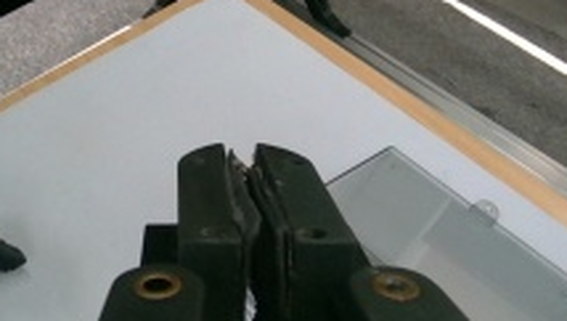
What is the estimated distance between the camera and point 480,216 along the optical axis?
0.488m

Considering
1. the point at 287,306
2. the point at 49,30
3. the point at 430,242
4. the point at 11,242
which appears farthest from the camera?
the point at 49,30

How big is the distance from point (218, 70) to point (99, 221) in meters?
0.198

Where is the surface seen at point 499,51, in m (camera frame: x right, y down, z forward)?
(0.557, -0.286, 1.617)

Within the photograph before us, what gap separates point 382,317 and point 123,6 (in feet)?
5.522

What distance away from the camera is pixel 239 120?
20.73 inches

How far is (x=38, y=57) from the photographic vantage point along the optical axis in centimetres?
146.5

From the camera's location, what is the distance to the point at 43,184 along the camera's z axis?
0.463 meters

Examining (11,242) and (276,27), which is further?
(276,27)

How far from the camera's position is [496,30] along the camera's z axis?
167.1cm

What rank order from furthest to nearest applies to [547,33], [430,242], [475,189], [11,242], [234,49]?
[547,33], [234,49], [475,189], [430,242], [11,242]

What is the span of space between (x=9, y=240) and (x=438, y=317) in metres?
0.433

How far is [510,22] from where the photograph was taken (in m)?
1.696

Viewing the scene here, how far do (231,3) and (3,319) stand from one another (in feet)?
1.300

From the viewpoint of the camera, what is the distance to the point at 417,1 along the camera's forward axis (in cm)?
171.9

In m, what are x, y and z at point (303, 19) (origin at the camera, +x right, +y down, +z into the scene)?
(0.049, -0.390, 1.628)

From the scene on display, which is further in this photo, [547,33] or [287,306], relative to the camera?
[547,33]

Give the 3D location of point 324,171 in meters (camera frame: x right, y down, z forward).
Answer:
(0.033, 0.009, 0.503)

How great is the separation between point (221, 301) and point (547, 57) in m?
1.710

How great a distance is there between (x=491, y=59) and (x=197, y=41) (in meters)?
1.192

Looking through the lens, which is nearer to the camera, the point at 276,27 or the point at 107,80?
the point at 107,80

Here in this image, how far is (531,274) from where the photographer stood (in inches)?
18.14

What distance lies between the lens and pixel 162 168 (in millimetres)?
486
